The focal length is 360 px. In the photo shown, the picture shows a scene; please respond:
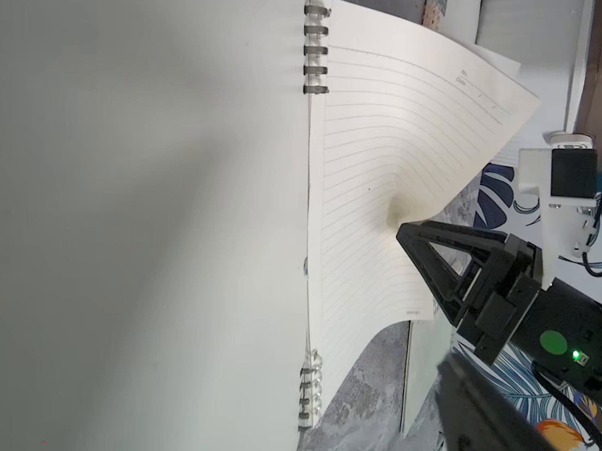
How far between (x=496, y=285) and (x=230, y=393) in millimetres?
193

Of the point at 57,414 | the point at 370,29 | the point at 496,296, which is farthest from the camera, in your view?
the point at 496,296

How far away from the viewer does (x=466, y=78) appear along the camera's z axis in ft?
0.864

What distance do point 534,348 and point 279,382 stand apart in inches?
7.09

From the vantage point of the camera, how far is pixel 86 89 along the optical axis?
11.0 cm

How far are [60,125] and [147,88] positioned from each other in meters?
0.030

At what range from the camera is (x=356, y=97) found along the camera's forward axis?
9.15 inches

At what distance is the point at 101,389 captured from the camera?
142 millimetres

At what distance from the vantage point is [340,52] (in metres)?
0.209

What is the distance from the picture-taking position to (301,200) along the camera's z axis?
208 millimetres

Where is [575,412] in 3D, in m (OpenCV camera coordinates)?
(0.195, 0.122, 0.270)

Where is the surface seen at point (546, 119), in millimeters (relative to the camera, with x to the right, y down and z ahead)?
(351, -143, 489)

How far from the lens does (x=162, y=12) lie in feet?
0.397

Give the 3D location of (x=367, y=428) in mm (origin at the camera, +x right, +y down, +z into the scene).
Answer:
(67, 185, 390)

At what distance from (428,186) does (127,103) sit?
0.255 meters

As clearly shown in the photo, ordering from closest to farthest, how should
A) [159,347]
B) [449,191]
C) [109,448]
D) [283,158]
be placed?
1. [109,448]
2. [159,347]
3. [283,158]
4. [449,191]

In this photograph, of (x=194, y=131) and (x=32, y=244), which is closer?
(x=32, y=244)

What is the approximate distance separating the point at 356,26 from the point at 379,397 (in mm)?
345

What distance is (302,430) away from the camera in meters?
0.274

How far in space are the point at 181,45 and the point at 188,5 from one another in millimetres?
14

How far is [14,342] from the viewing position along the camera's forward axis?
0.115 metres

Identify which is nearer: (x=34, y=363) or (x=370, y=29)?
(x=34, y=363)

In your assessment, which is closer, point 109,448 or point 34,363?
point 109,448
